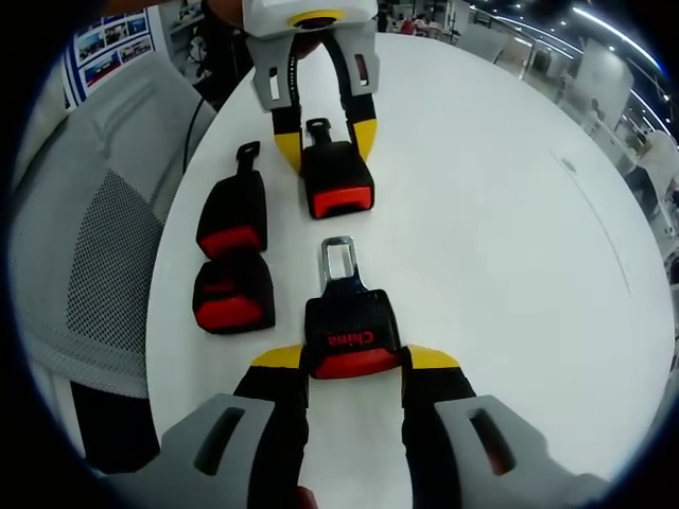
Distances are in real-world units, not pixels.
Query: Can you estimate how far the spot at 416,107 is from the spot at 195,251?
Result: Straight-line distance, the spot at 195,251 to the spot at 416,107: 13.6 inches.
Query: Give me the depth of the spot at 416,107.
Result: The depth of the spot at 416,107 is 11.0 inches.
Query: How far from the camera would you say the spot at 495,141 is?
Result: The z-distance from the camera to the spot at 495,141 is 10.0 inches.
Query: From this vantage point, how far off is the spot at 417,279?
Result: Along the camera's viewing axis, the spot at 417,279 is 6.1 inches out.
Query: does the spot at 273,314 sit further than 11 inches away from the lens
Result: No.
